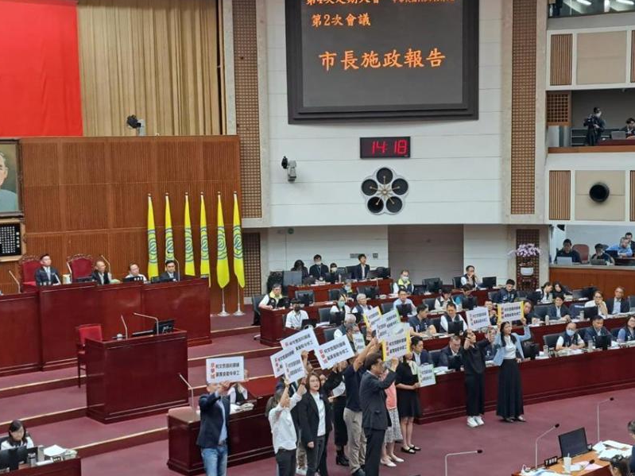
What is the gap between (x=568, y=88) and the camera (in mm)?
21807

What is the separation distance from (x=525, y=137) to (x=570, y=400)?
8602 millimetres

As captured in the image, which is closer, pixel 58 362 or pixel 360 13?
pixel 58 362

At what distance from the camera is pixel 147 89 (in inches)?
830

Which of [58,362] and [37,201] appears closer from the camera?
[58,362]

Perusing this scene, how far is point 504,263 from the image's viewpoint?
74.7 feet

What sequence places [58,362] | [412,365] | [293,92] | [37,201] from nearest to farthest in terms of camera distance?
[412,365] → [58,362] → [37,201] → [293,92]

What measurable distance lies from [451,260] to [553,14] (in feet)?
20.5

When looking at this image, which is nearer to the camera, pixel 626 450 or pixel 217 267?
pixel 626 450

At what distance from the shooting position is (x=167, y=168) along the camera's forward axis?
793 inches

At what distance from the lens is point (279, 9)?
2148 centimetres

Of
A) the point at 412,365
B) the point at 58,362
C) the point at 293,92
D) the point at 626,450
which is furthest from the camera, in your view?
the point at 293,92

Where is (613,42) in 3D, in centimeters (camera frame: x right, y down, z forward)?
(669, -441, 2171)

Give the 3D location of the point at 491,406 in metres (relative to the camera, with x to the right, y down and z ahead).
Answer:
(2.60, 2.52, 14.30)

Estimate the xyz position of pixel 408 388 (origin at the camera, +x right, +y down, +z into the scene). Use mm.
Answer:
(1148, 1914, 12124)

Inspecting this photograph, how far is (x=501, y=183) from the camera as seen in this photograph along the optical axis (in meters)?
22.1

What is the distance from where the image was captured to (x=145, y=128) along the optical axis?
21.0 meters

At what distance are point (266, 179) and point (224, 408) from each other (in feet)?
39.3

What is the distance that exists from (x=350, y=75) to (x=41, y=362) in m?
10.1

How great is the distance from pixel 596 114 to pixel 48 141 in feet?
40.3

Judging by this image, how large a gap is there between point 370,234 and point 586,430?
34.6 feet

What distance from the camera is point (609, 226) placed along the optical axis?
24.1 meters

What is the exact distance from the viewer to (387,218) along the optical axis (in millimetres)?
22271
